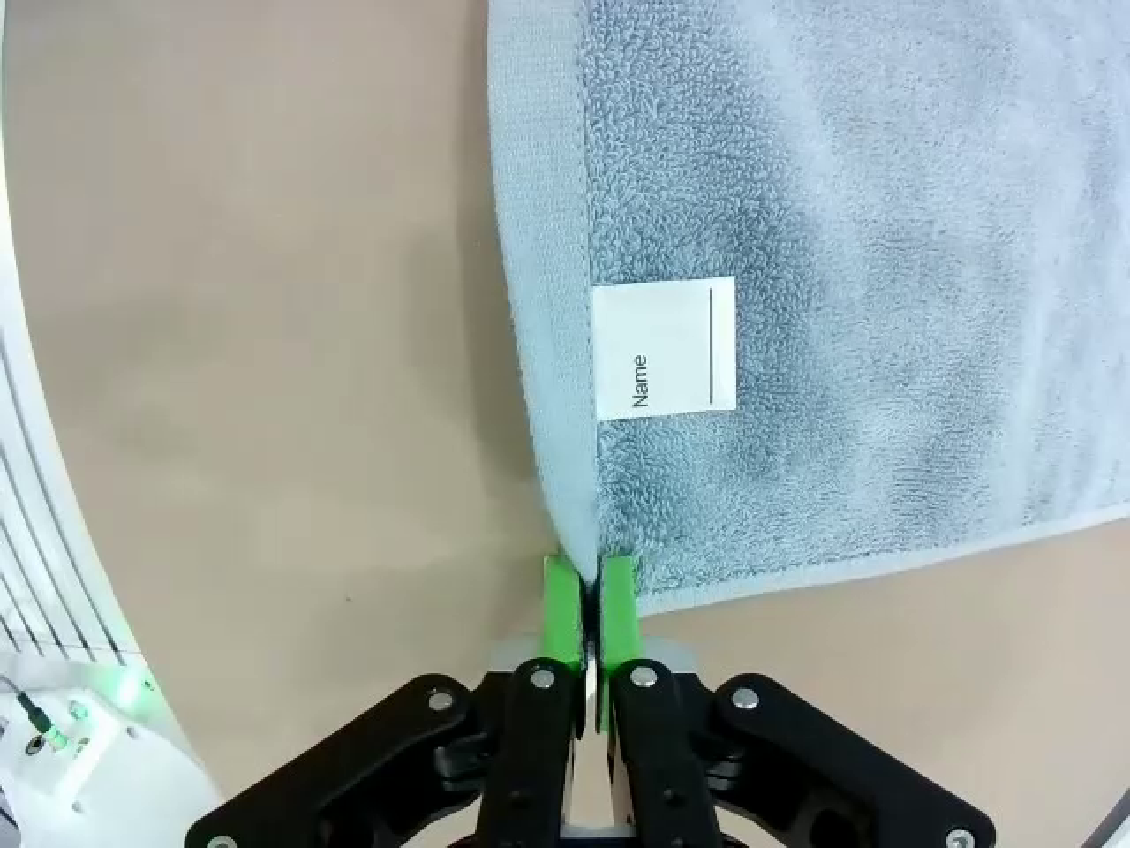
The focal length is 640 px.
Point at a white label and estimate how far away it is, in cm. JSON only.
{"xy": [664, 354], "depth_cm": 13.9}
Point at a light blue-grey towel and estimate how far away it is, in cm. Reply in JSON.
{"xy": [904, 172], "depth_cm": 12.7}
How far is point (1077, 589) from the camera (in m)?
0.191
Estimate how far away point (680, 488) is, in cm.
14.8
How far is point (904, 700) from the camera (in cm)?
20.1
